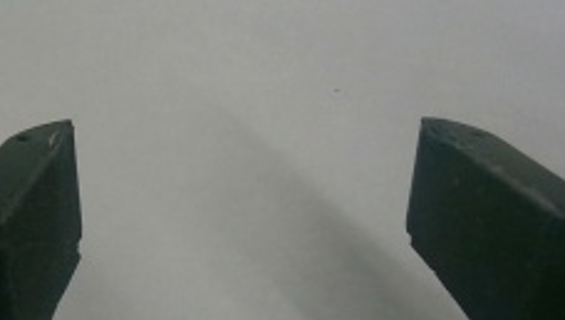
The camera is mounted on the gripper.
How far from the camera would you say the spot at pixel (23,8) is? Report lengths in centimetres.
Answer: approximately 18.8 cm
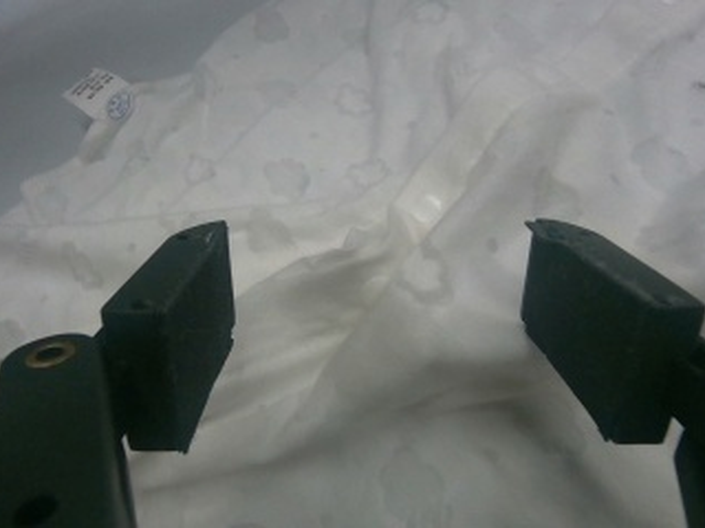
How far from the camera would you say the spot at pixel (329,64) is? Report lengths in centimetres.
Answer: approximately 18.9 cm
